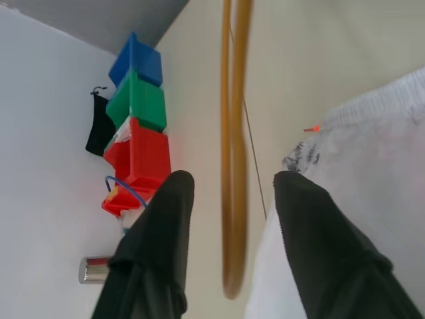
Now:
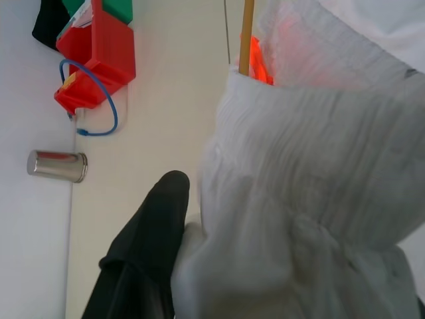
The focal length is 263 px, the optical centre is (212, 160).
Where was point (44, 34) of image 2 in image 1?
[93, 144]
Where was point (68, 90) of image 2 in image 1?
[112, 201]
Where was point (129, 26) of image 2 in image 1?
[163, 132]
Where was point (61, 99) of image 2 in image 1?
[107, 207]
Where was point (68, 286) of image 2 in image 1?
out of view
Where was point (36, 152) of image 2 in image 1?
[86, 260]
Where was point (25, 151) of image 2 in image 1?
[77, 258]
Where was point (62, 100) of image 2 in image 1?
[108, 208]
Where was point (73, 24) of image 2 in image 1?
[116, 140]
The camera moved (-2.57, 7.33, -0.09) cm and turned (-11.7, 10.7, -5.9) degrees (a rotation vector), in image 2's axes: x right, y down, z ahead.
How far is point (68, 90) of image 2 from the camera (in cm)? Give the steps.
In image 1: (112, 201)
Lens distortion: small
Corrected for the turn = (112, 201) rotated by (11.7, -10.7, 5.9) degrees = (50, 134)
Parallax in y = 134 − 90 = 44 px
Pixels from centre = 134 − 160 = -26 px
Depth = (focal length × move down − pixels from centre × move ahead) / parallax = (263 × 7.33 − (-26) × (-0.09)) / 44 = (1927.79 − 2.34) / 44 = 1925.45 / 44 = 43.8 cm
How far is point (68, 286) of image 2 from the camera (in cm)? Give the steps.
In image 1: out of view, so can't triangulate
Depth ≈ 48.7 cm
